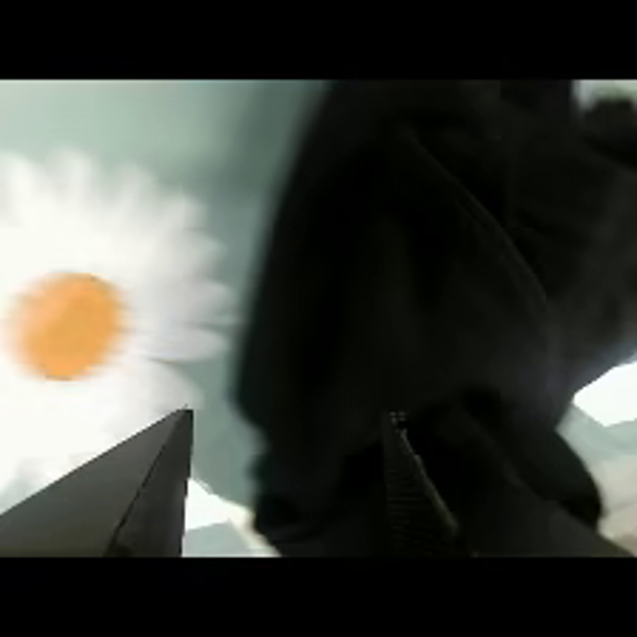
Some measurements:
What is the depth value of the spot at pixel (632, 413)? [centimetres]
50.4 cm.
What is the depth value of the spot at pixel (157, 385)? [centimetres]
25.8 cm.
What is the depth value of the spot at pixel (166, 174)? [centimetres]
24.3 cm.
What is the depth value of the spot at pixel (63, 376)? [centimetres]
23.4 cm.
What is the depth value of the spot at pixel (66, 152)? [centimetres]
22.0 cm.
